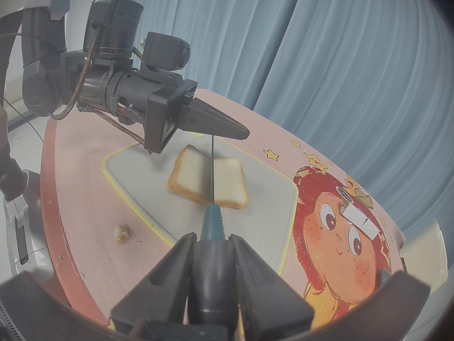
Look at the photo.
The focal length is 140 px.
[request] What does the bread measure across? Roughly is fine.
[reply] Something like 4 cm.
